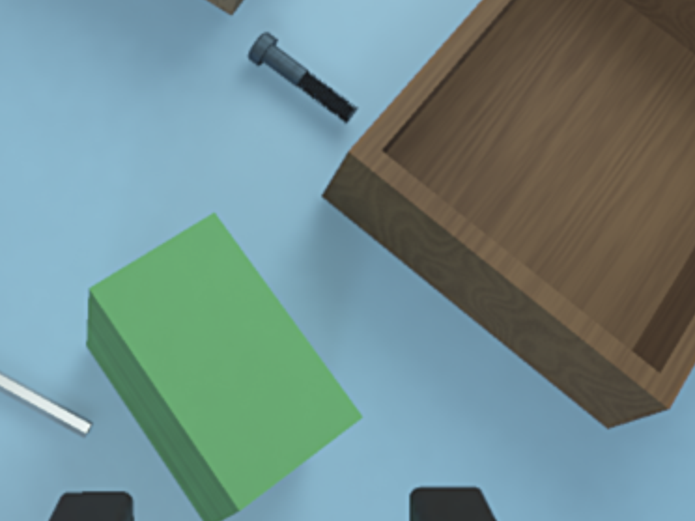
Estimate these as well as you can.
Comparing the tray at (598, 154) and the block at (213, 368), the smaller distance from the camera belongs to the block.
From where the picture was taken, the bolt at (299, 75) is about 342 mm away.
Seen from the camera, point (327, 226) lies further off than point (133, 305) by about 91 mm.
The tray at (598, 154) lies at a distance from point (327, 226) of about 114 mm.
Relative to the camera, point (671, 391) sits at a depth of 307 mm.
